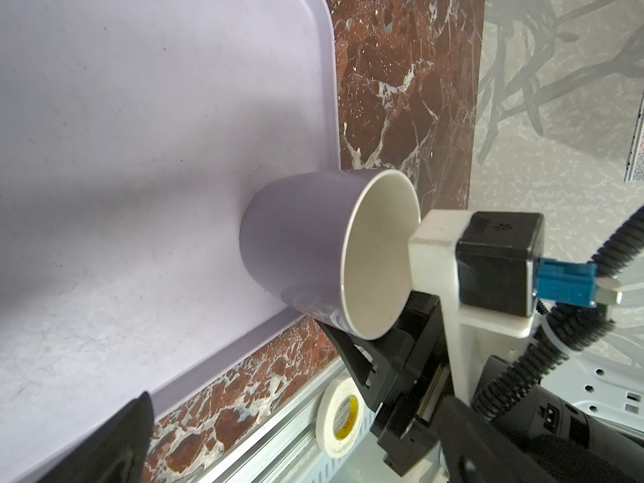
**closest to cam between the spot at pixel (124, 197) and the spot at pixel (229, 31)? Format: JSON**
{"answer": "spot at pixel (124, 197)"}

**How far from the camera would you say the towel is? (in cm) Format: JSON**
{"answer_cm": null}

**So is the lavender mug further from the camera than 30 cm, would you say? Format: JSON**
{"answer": false}

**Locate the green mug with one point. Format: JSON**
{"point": null}

